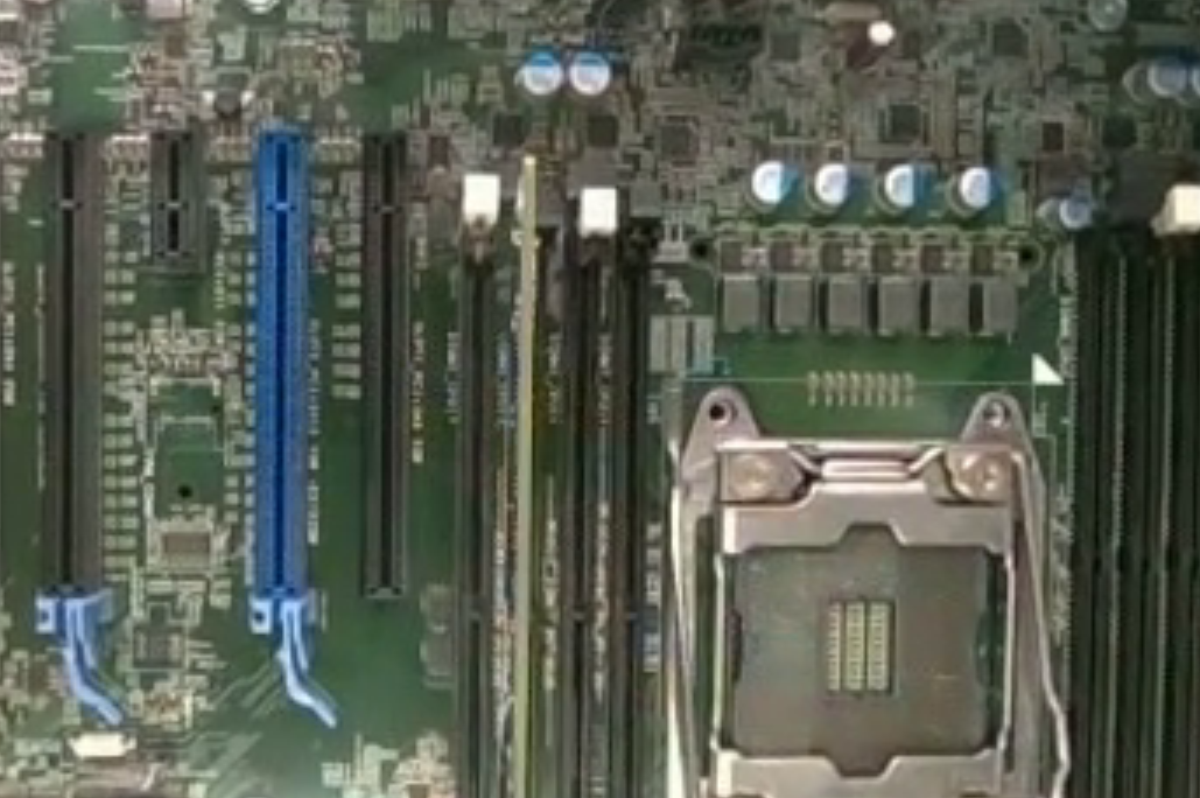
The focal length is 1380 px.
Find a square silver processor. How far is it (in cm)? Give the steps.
Position in the image: (862, 649)
Edges: (676, 644), (1047, 644)
Apparent size = 1047 - 676 = 371 px
Actual size ~ 7.6 cm
Depth = focal length * actual size / apparent size = 1380 * 7.6 / 371 = 28.3 cm
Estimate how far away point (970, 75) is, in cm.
27.7
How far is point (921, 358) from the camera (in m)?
0.279
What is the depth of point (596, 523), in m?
0.276
